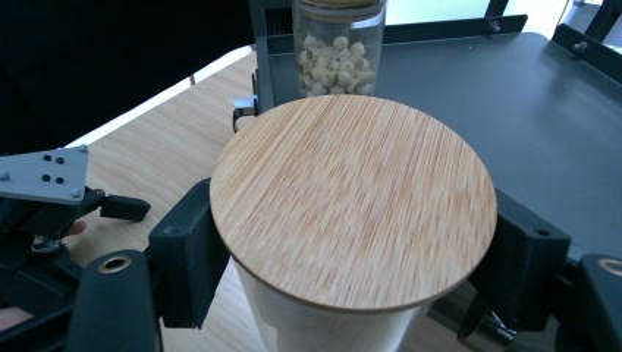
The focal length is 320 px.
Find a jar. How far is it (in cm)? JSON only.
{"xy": [338, 25], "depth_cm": 18.7}
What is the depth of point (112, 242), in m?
0.297
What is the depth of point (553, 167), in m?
0.192
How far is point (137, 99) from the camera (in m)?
1.149
